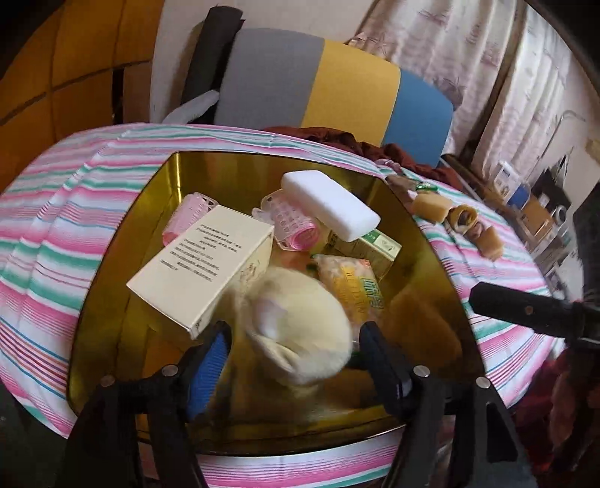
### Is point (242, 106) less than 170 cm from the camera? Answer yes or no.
Yes.

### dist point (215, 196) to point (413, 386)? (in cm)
That's roughly 26.4 cm.

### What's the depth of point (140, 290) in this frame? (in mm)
Its depth is about 102 mm.

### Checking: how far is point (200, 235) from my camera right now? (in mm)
About 140 mm from the camera.

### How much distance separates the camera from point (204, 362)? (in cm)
7.7 cm or so.

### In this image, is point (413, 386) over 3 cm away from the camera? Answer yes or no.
Yes.

